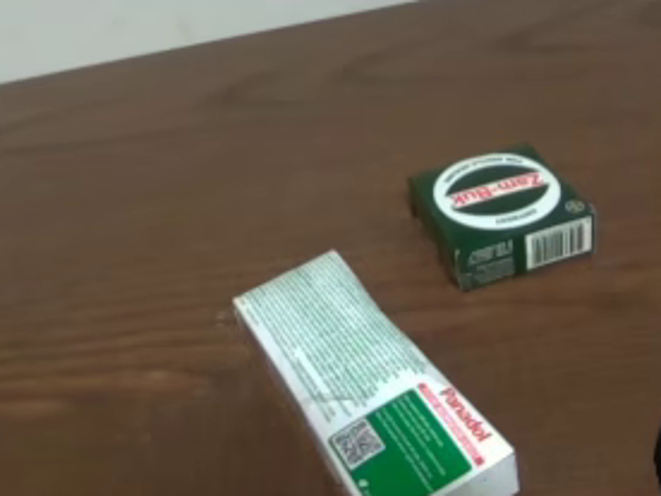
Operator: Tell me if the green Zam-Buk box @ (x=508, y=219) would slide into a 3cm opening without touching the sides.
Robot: no
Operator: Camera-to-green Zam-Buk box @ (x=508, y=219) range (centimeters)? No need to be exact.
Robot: It's 34cm away.
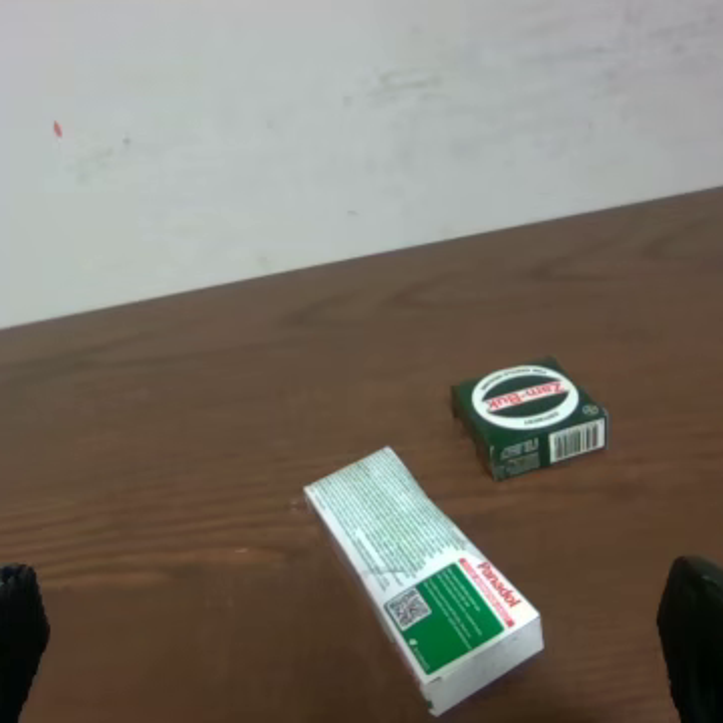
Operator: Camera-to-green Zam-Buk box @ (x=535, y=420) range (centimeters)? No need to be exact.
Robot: It's 34cm away.
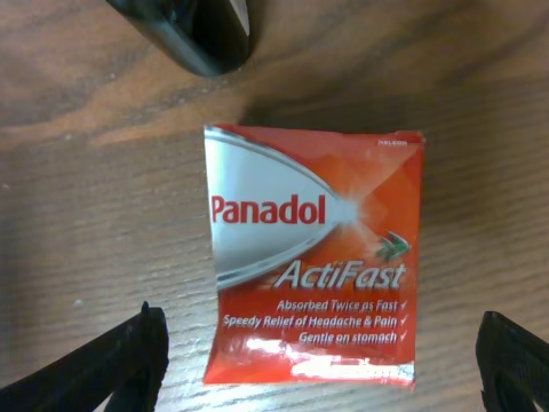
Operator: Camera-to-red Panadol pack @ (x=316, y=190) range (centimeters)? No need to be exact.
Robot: It's 12cm away.
